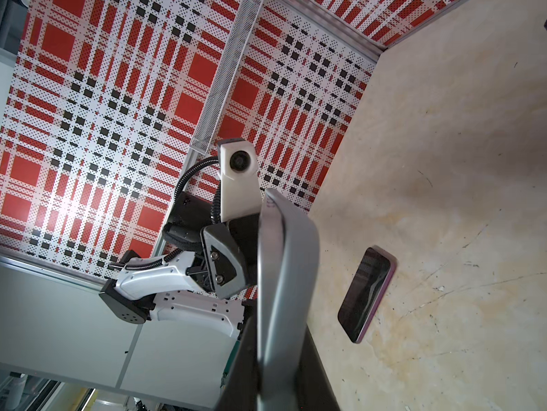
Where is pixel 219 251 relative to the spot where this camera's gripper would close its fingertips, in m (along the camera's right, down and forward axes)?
(-0.047, -0.008, 0.121)

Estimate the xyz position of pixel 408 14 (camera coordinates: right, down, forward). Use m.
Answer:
(0.347, -0.459, 0.590)

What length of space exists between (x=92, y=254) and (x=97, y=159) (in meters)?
0.299

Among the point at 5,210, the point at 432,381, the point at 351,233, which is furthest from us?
the point at 5,210

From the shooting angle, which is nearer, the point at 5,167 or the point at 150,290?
the point at 150,290

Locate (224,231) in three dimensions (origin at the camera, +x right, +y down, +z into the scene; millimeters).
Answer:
(-47, 23, 219)

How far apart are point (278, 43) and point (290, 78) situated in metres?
0.102

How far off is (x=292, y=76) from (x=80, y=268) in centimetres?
91.5

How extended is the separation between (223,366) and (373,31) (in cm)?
125.1

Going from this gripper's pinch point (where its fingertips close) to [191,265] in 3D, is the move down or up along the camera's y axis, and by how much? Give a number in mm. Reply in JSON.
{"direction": "down", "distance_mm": 44}

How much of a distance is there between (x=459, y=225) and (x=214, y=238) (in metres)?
0.312

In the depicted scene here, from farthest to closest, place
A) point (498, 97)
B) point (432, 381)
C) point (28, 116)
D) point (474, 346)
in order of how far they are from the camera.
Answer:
point (28, 116), point (498, 97), point (432, 381), point (474, 346)

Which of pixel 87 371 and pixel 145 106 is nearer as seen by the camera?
pixel 145 106

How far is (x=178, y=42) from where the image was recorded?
0.662 metres

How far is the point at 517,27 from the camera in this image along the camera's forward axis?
1.080 feet

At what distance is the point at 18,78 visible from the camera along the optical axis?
2.017 feet

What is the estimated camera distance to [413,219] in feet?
1.244

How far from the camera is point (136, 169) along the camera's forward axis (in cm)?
71.9

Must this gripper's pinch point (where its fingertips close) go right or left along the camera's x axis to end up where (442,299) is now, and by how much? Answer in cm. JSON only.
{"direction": "right", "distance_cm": 21.5}

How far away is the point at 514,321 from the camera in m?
0.228

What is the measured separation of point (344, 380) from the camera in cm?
39.1

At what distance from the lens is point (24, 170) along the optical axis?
66.6cm

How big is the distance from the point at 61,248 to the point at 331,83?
1.017 meters

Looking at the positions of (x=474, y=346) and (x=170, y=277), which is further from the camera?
(x=170, y=277)

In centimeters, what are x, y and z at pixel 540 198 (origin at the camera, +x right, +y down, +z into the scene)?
(27.4, -0.7, 24.2)

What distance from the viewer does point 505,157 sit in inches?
11.20

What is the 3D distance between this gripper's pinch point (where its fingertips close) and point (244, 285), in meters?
0.100
